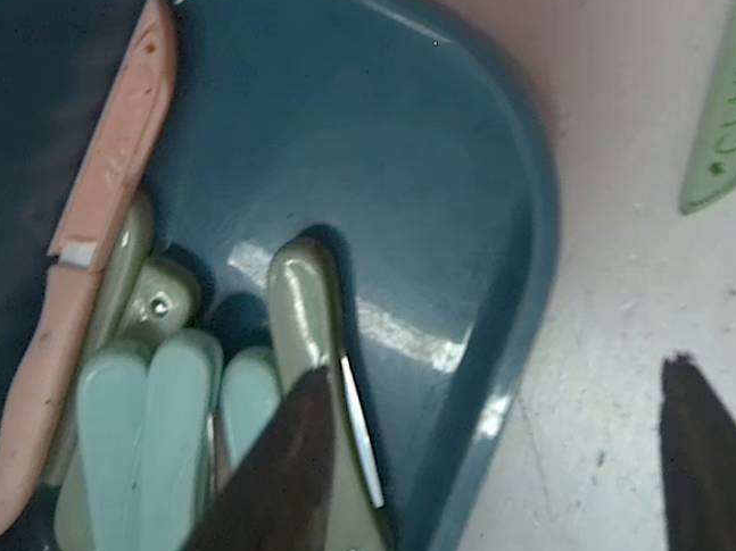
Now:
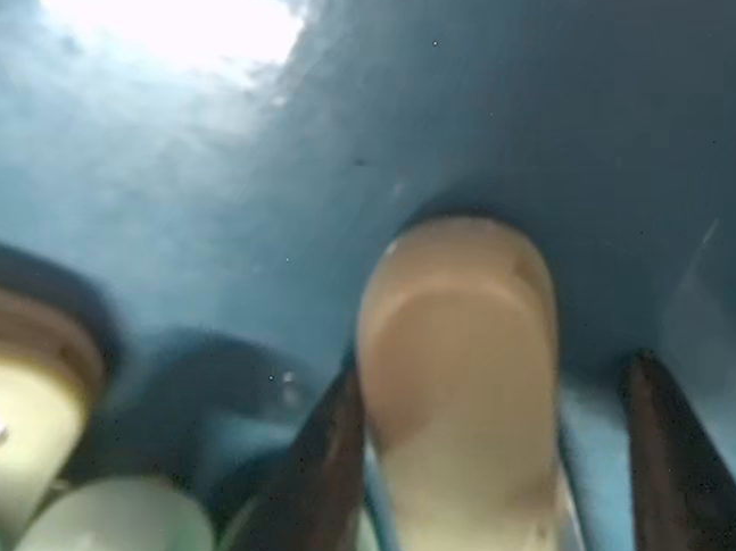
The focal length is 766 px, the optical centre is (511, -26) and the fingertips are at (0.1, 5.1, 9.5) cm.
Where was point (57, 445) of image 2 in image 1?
[183, 315]
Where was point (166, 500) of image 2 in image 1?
[212, 338]
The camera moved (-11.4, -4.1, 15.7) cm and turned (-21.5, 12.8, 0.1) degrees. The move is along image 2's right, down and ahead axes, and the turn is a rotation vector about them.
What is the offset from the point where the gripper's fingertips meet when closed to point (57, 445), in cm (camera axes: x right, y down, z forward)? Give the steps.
In image 1: (183, 315)
Lens distortion: small
With the camera's turn undone = (183, 315) rotated by (21.5, -12.8, -0.1) degrees = (-1, 29)
Shift in y = 29 - 445 = -416 px
Pixels from centre = 29 - (-26) = 55 px
Depth = (focal length * move down - pixels from centre * move ahead) / shift = (766 * (-4.1) - 55 * 15.7) / (-416) = (-3140.6 - 863.5) / (-416) = -4004.1 / (-416) = 9.6 cm
Right of the camera: about -5.7 cm
Down from the camera: about 5.5 cm
Offset = (right, down, depth) - fingertips = (-5.7, 5.5, 9.6) - (0.1, 5.1, 9.5) = (-5.8, 0.4, 0.1) cm
Between the fingers? no
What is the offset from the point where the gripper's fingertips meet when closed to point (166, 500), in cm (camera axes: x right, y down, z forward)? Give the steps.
In image 1: (212, 338)
Lens distortion: small
With the camera's turn undone = (212, 338) rotated by (21.5, -12.8, -0.1) degrees = (36, 48)
Shift in y = 48 - 500 = -452 px
Pixels from centre = 48 - (-26) = 74 px
Depth = (focal length * move down - pixels from centre * move ahead) / shift = (766 * (-4.1) - 74 * 15.7) / (-452) = (-3140.6 - 1161.8) / (-452) = -4302.4 / (-452) = 9.5 cm
Right of the camera: about -4.3 cm
Down from the camera: about 6.1 cm
Offset = (right, down, depth) - fingertips = (-4.3, 6.1, 9.5) - (0.1, 5.1, 9.5) = (-4.4, 1.0, 0.0) cm
Between the fingers? maybe
